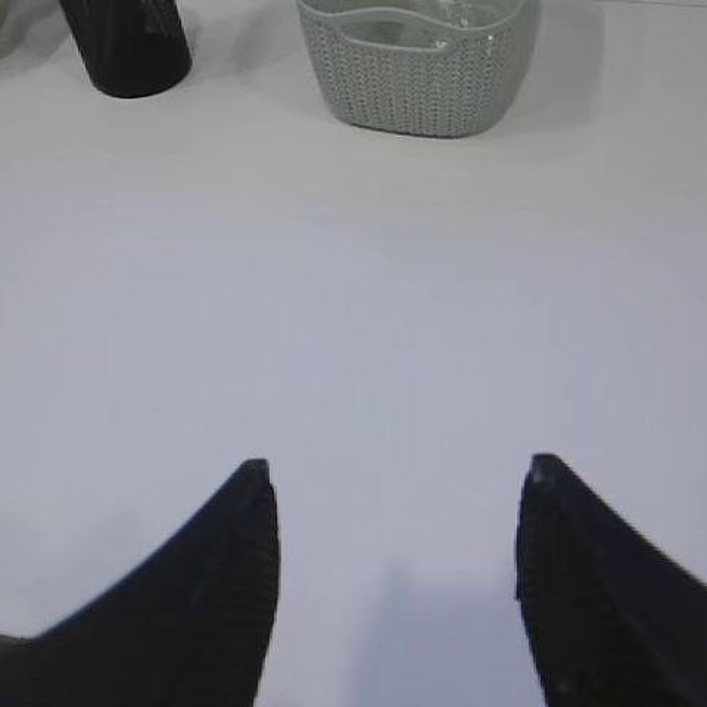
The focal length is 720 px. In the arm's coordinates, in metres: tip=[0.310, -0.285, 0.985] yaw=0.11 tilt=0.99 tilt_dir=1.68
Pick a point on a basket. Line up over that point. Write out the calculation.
Basket: at (419, 67)
Where the gripper would land: (387, 667)
Error right in the image: about 0.024 m
Error up in the image: about 0.345 m
Image right, in the arm's axes = (cos(yaw), sin(yaw)) = (cos(0.11), sin(0.11)) = (0.994, 0.110)
Image up, in the arm's axes = (-sin(yaw), cos(yaw)) = (-0.110, 0.994)
Move = error right * image right + error up * image up = 0.024 * (0.994, 0.110) + 0.345 * (-0.110, 0.994) = (-0.014, 0.346) m
Target = tip + move = (0.310, -0.285) + (-0.014, 0.346) = (0.296, 0.061) m
Length of the move = sqrt((-0.014)^2 + 0.346^2) = 0.346 m
Lined up to begin with (within 0.02 m)? 0.346 >= 0.02, so no
